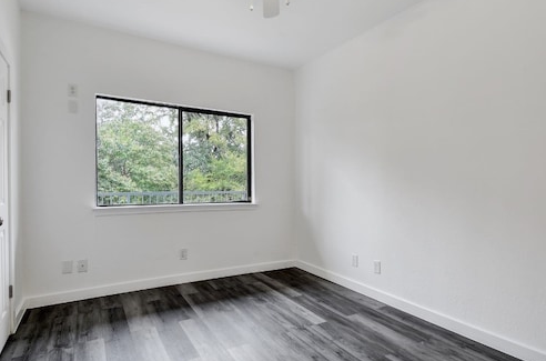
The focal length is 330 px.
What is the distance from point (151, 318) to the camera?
2.74 m

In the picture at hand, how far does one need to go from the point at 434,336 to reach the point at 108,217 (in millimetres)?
2991

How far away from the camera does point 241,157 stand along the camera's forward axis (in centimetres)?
415

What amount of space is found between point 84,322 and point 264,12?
274cm

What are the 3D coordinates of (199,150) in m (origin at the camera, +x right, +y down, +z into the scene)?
(-0.86, -0.36, 3.83)

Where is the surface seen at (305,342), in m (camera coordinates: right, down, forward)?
(0.23, 1.14, 2.38)

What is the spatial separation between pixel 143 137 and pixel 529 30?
133 inches

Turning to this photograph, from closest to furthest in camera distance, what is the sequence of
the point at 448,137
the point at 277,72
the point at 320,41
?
the point at 448,137 < the point at 320,41 < the point at 277,72

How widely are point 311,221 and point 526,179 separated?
2321mm

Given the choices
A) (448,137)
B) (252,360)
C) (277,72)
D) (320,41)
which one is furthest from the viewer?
(277,72)

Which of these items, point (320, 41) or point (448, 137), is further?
point (320, 41)

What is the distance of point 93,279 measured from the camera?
3164 mm

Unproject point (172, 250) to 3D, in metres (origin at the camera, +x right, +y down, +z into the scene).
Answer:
(-1.08, 0.74, 3.56)

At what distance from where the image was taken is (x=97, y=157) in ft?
10.6

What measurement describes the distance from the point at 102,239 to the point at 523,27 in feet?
12.4

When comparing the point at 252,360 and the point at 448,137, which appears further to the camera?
the point at 448,137

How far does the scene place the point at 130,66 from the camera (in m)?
3.30

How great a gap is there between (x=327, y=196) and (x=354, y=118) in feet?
3.06

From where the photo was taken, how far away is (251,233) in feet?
13.3

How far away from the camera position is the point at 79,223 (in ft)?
10.1

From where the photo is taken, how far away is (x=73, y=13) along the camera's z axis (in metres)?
2.87

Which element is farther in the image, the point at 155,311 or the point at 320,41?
the point at 320,41

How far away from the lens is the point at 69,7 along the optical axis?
276cm
